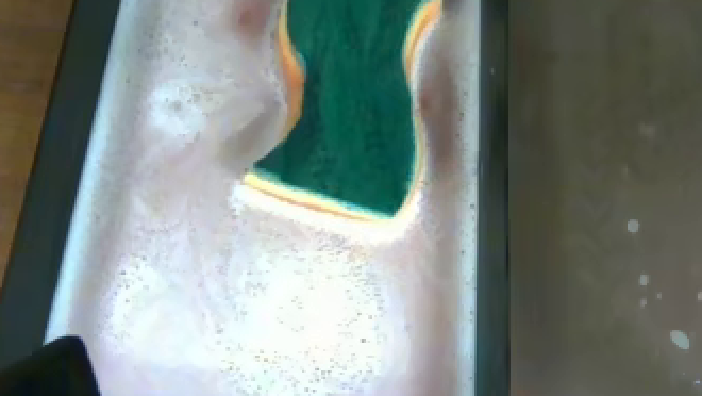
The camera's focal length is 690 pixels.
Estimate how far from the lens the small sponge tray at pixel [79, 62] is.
323 millimetres
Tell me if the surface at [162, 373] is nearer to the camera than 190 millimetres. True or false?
false
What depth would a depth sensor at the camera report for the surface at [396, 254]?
310 millimetres
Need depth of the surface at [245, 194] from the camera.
315 millimetres
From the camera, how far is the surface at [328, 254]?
309 millimetres
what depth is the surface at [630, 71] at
338 millimetres
